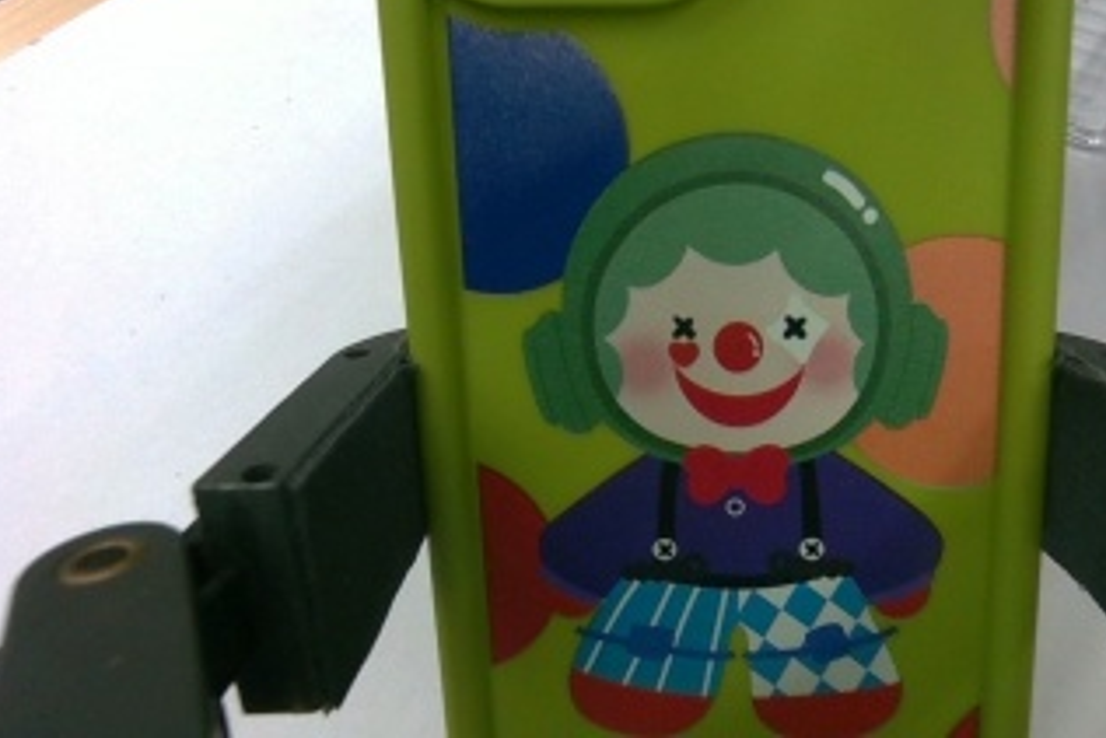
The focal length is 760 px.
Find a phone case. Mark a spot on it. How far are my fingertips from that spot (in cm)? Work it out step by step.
Where the fingertips would meet: pixel (726, 369), depth ~ 11.4 cm
Phone case: pixel (726, 89), depth ~ 7.9 cm
Ahead = object depth - fingertip depth = 7.9 - 11.4 = -3.5 cm
Right of the fingertips ~ -0.3 cm
Down from the fingertips ~ -3.1 cm
Total distance = sqrt(ahead**2 + right**2 + down**2) = sqrt((-3.5)**2 + (-0.3)**2 + (-3.1)**2) = 4.7 cm
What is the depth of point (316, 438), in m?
0.068
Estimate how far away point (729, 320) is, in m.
0.081
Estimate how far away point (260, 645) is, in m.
0.063
